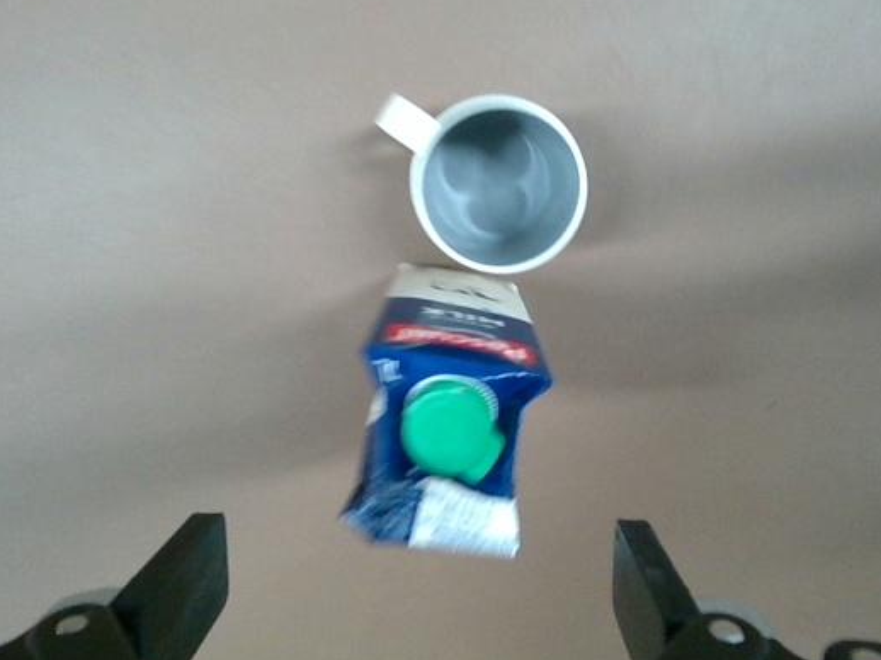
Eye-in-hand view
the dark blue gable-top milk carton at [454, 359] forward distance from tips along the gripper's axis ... 3 inches
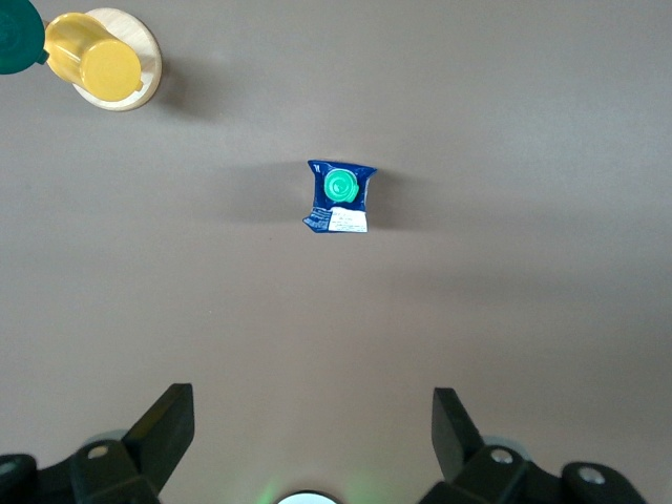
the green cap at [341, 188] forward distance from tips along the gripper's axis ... 10 inches
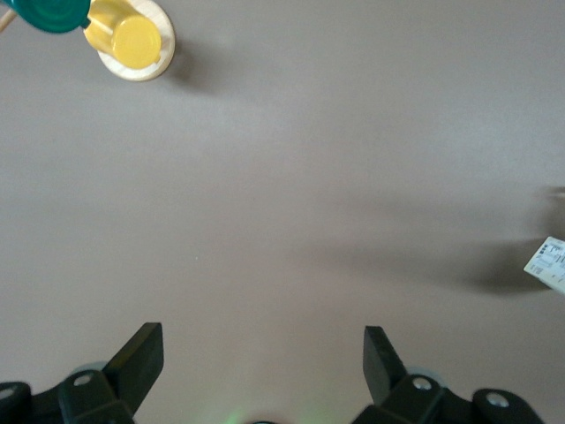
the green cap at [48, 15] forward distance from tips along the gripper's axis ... 6 inches
